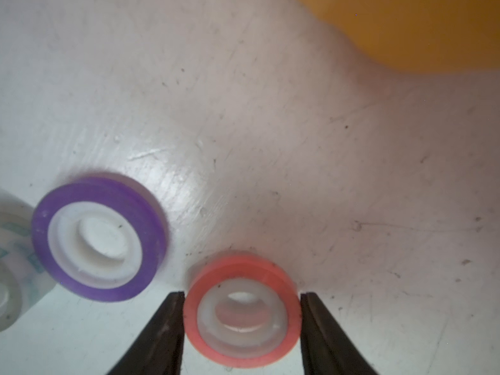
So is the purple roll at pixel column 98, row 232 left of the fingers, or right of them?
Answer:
Left.
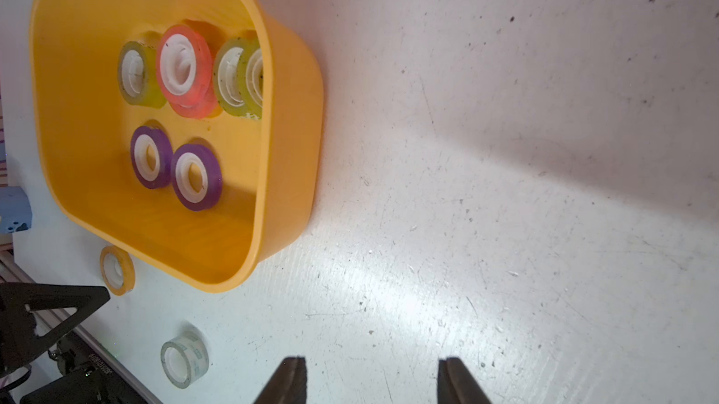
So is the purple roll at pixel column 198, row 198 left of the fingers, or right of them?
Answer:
Left.
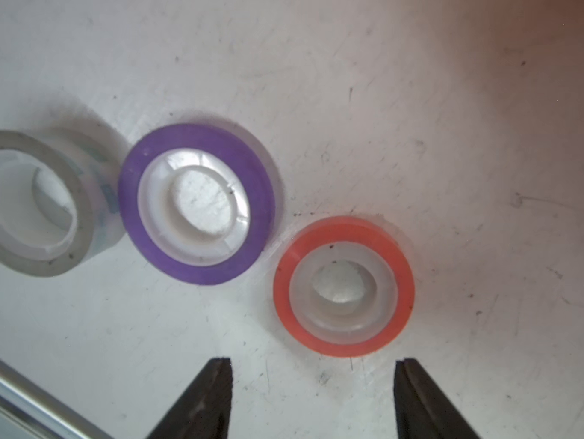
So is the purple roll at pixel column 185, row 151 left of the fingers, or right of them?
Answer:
Left.
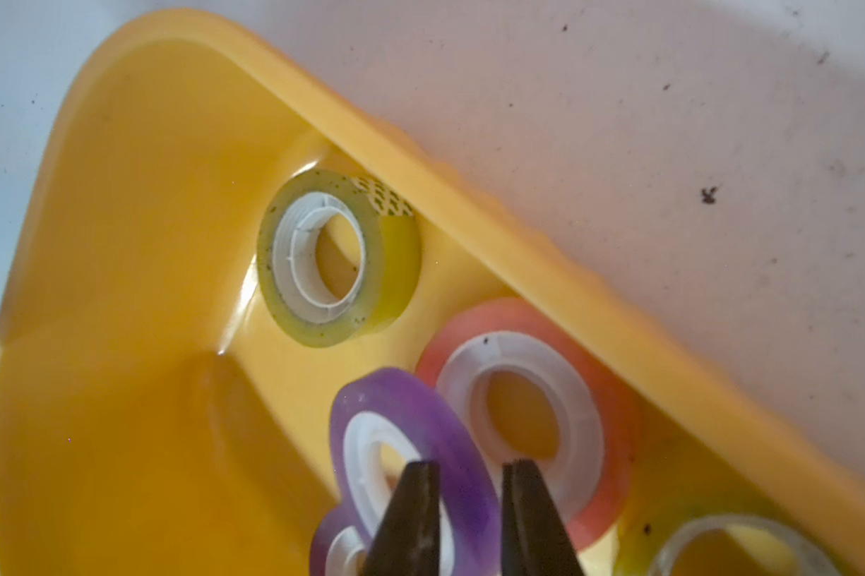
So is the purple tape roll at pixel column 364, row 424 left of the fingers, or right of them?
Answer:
Left.
